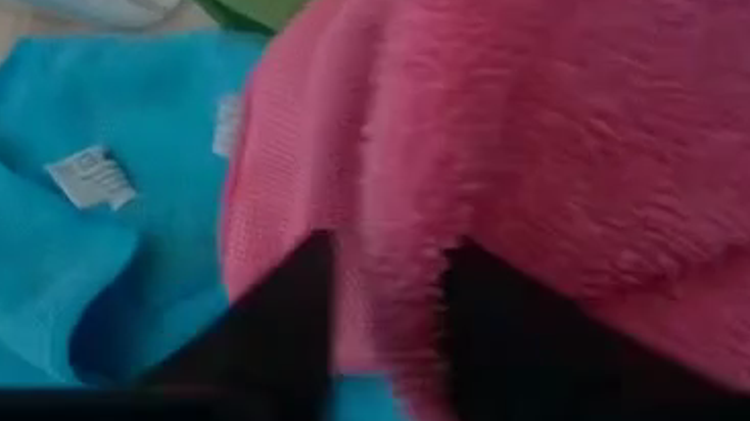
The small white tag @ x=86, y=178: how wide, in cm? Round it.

2cm

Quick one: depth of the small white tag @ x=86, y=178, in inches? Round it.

8in

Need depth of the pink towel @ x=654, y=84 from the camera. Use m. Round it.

0.10m

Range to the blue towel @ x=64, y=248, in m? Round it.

0.21m

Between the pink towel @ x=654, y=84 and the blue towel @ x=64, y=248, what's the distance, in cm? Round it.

18cm

